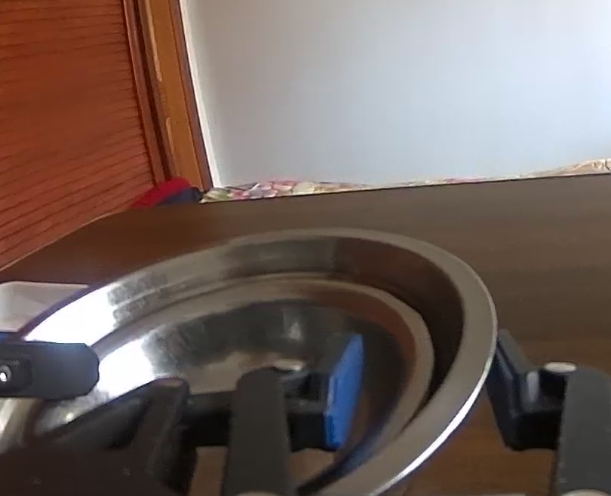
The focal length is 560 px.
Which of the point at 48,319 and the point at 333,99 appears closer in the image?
the point at 48,319

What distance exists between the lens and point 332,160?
2230 mm

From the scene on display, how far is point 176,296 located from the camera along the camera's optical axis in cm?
19.1

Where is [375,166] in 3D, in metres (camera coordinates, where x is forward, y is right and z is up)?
(2.156, 0.270, 0.320)

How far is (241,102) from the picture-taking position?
231.7cm

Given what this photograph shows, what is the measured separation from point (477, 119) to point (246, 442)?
6.601 ft

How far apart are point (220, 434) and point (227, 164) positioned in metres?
2.424

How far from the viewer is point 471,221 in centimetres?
34.6

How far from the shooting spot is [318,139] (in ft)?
7.283

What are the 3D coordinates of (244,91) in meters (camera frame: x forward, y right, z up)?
(2.292, -0.272, 0.651)

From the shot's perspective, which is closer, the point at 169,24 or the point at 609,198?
the point at 609,198

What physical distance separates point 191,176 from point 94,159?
1105mm

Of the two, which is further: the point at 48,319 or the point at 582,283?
the point at 582,283

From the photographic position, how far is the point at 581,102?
173.3 centimetres

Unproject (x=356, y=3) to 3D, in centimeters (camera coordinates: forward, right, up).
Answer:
(195.6, 16.3, 91.9)

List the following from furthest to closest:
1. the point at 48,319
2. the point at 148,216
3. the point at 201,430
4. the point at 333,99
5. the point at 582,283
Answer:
the point at 333,99
the point at 148,216
the point at 582,283
the point at 48,319
the point at 201,430

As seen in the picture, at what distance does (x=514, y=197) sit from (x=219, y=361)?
0.867 ft

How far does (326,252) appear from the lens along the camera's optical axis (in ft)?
0.582

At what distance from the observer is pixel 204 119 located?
2422mm

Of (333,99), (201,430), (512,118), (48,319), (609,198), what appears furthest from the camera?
(333,99)

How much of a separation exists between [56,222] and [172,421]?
1187 millimetres

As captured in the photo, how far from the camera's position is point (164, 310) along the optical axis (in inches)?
7.46

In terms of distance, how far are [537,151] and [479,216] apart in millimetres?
1707
